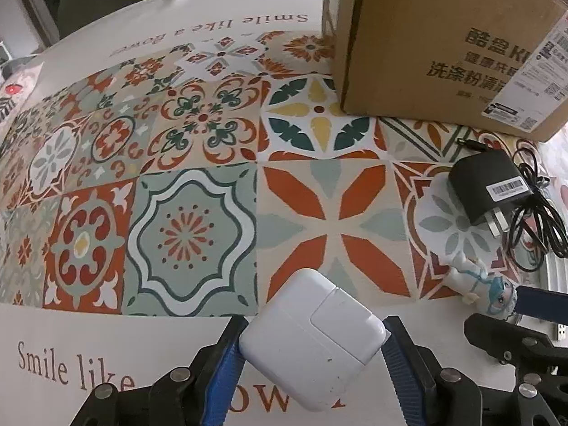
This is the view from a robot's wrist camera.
- Does the white power adapter at pixel (311, 340) measure less than 3 inches from side to side? Reply YES or NO.
- YES
- Please determine how far apart the white power adapter at pixel (311, 340) and the small figurine at pixel (492, 291) are.
- roughly 4.4 inches
